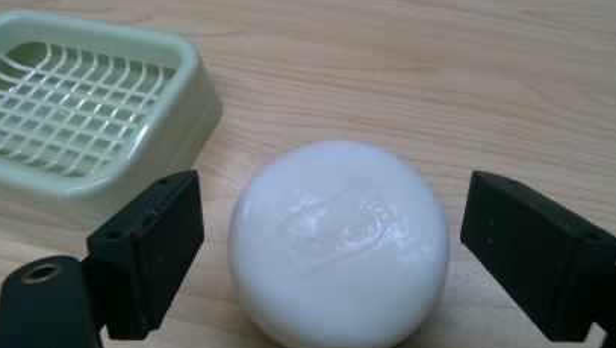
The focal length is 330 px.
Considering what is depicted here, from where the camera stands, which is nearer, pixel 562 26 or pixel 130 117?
pixel 130 117

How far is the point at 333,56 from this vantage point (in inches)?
7.17

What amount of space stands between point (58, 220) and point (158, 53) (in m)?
0.085

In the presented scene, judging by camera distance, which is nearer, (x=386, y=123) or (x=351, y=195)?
(x=351, y=195)

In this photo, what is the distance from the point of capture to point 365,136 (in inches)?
6.03

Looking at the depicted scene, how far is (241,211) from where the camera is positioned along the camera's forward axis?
0.321 feet

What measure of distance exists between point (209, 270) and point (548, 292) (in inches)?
4.14

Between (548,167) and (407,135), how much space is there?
6.0cm

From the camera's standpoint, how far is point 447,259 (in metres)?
0.090

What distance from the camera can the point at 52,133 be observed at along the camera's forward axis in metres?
0.143

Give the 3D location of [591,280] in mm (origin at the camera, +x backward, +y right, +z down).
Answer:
(-63, 54, 20)

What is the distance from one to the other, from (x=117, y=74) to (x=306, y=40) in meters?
0.102

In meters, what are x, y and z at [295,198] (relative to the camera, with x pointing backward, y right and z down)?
(-0.097, -0.004, 0.007)

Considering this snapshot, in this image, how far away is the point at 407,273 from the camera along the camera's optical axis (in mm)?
85

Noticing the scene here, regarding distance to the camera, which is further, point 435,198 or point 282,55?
point 282,55

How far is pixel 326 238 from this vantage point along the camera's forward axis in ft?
0.297

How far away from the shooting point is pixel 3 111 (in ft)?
0.499

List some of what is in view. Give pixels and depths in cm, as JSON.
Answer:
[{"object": "pale green soap dish", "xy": [82, 109], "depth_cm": 15.0}, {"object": "round white soap bar", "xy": [338, 245], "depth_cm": 8.9}]
